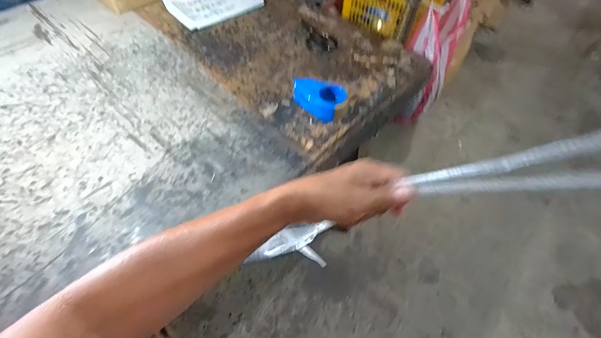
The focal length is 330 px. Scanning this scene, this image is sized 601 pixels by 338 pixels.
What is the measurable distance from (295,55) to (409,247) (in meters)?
0.985

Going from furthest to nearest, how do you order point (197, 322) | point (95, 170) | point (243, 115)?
point (197, 322) → point (243, 115) → point (95, 170)

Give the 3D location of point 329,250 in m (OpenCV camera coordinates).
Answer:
(0.139, 0.387, 1.551)

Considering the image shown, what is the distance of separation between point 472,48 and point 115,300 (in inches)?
98.22

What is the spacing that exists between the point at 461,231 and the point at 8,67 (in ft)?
6.088

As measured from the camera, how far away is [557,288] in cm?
141.2

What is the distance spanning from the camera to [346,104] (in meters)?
0.927

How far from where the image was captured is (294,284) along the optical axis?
1379mm

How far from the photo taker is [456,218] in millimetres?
1569

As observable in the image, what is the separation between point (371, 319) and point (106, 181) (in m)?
1.092

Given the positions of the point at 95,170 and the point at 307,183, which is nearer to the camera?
the point at 307,183

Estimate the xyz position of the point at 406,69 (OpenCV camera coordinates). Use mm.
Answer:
(343, -320, 1031)

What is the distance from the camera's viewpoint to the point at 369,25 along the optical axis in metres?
1.308

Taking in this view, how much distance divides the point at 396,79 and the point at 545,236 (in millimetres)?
1157

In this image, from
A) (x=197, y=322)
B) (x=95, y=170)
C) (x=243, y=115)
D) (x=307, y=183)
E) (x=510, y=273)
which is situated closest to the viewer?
(x=307, y=183)

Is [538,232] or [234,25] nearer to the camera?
[234,25]

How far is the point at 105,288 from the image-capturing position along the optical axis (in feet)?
0.886

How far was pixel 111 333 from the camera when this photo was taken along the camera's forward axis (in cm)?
26.8

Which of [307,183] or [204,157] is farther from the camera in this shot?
[204,157]

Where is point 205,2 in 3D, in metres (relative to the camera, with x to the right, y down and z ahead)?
(-0.374, -0.654, 1.279)

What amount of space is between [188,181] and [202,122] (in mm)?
195

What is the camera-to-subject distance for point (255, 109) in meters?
0.930

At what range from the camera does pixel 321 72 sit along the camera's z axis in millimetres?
1038
